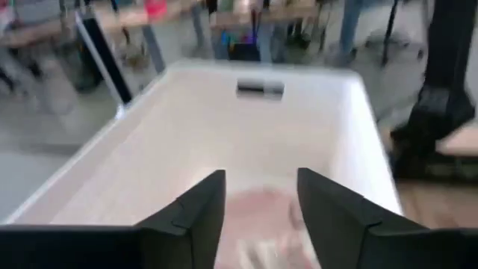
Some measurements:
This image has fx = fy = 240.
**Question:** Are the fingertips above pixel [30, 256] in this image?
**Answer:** yes

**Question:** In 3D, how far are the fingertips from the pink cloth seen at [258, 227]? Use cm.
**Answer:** 30.5

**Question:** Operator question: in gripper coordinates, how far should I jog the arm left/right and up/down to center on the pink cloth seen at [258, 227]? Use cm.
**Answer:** 1.6 right, then 21.3 down

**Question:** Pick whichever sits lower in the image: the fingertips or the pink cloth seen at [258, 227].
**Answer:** the pink cloth seen at [258, 227]

